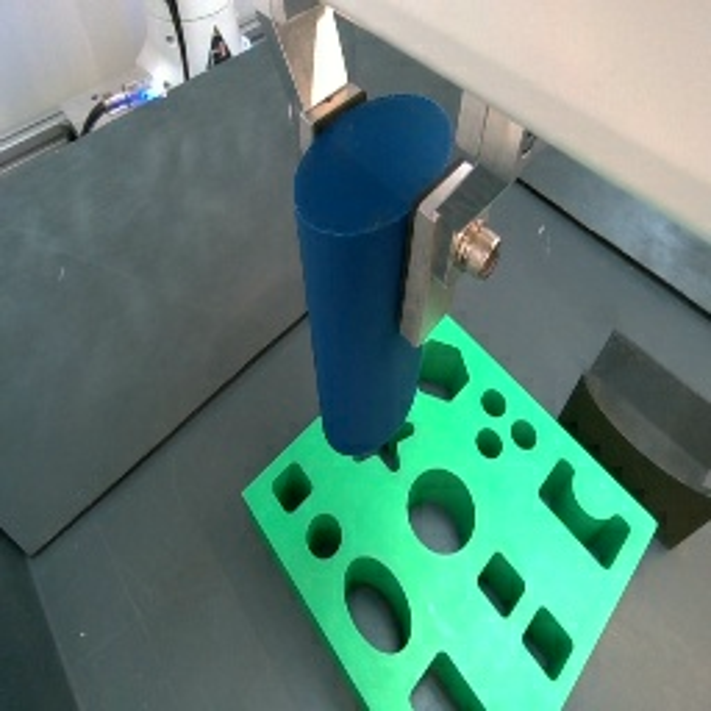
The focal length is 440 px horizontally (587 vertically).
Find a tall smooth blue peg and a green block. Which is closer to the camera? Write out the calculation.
Tall smooth blue peg: pixel (362, 279), depth ≈ 12.3 cm
Green block: pixel (459, 570), depth ≈ 31.3 cm
Comparison: 12.3 < 31.3
Answer: tall smooth blue peg
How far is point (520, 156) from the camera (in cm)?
10.2
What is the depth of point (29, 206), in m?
0.58
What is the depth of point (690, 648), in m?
0.33
